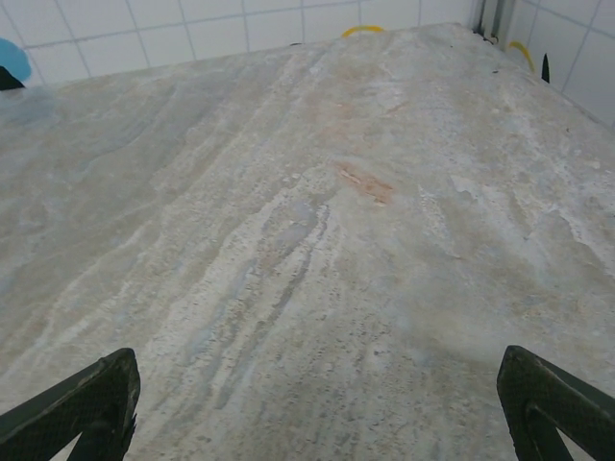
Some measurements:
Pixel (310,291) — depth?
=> I'd say 193 mm.
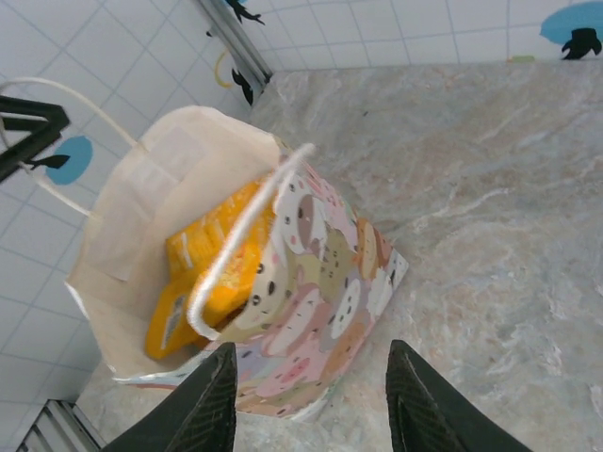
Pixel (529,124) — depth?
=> I'd say 443 mm.
